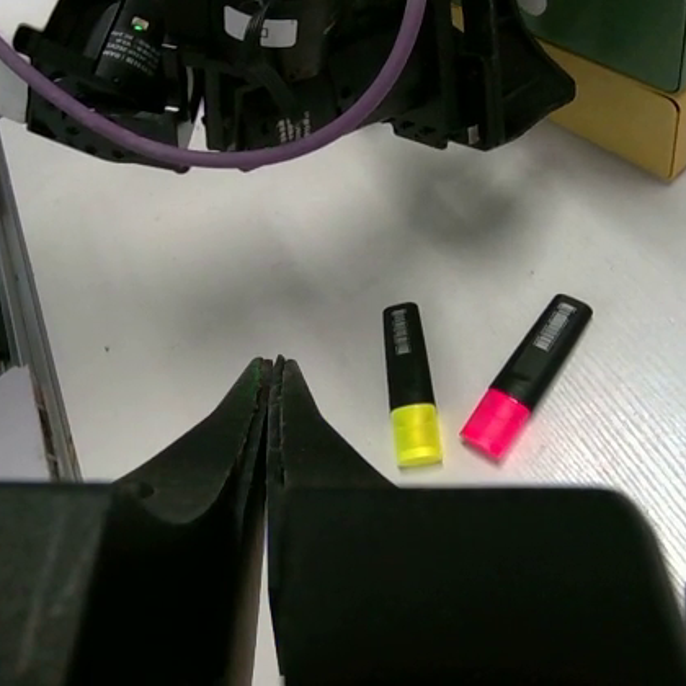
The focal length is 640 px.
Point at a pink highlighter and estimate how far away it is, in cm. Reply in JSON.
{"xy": [521, 384], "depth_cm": 35.8}
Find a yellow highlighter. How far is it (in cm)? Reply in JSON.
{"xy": [412, 404], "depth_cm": 37.9}
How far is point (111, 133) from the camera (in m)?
0.284
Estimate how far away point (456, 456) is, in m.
0.369
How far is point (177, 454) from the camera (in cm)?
9.0
